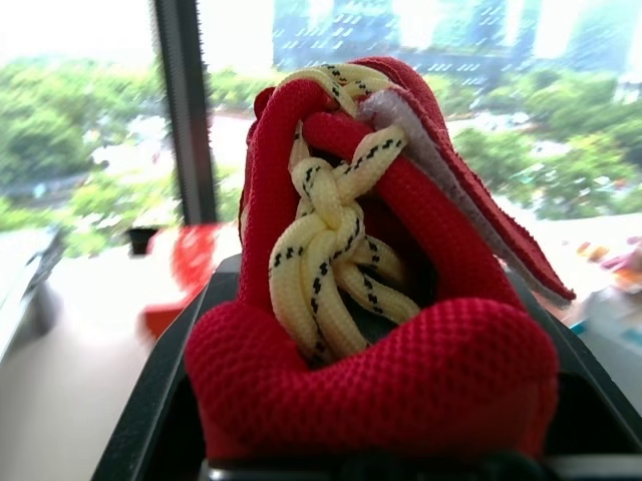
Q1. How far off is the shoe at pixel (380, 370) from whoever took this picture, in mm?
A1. 59

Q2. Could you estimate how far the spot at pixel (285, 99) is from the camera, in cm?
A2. 7.4

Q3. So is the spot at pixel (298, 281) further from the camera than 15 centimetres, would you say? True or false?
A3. False

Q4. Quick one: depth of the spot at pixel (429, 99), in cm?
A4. 8.6

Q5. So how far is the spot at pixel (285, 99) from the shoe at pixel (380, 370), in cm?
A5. 5.0

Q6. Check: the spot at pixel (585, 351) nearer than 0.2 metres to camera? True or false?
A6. True

